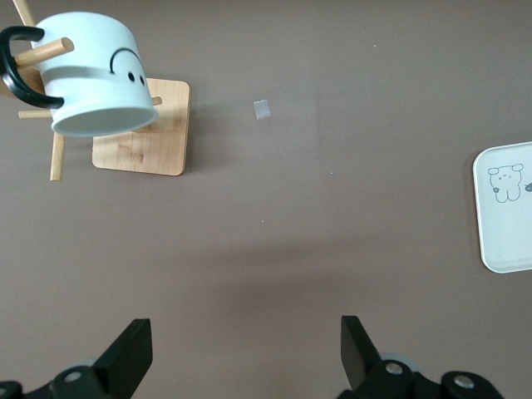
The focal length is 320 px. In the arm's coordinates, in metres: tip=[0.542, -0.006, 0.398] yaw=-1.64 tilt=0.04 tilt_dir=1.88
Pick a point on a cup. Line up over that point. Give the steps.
Cup: at (96, 96)
Spot straight below the gripper: (272, 214)
Offset right in the picture ≈ -0.131 m
Offset up in the picture ≈ 0.140 m
Picture right, in the arm's axes = (cos(yaw), sin(yaw)) = (cos(-1.64), sin(-1.64)) = (-0.069, -0.998)
Picture up, in the arm's axes = (-sin(yaw), cos(yaw)) = (0.998, -0.069)
Move = offset right × picture right + offset up × picture up = -0.131 × (-0.069, -0.998) + 0.140 × (0.998, -0.069) = (0.149, 0.121) m
New position = tip + move = (0.542, -0.006) + (0.149, 0.121) = (0.691, 0.115) m
Distance to move = √(0.149² + 0.121²) = 0.192 m
Lined up before the move (within 0.02 m)? 0.192 ≥ 0.02, so no
